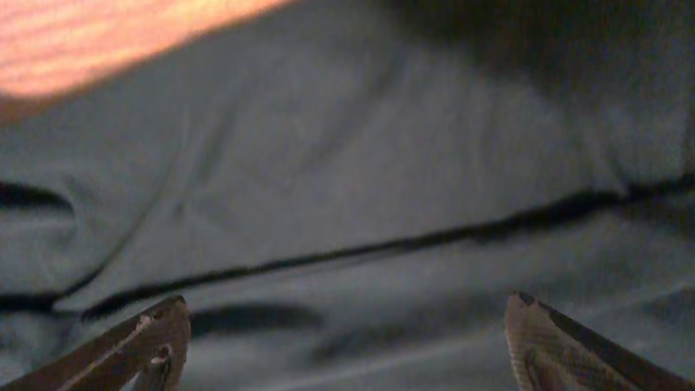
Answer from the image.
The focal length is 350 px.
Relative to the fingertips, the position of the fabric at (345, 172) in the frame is higher.
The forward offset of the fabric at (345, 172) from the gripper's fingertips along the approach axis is 0.126 m.
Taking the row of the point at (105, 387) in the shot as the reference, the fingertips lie above it.
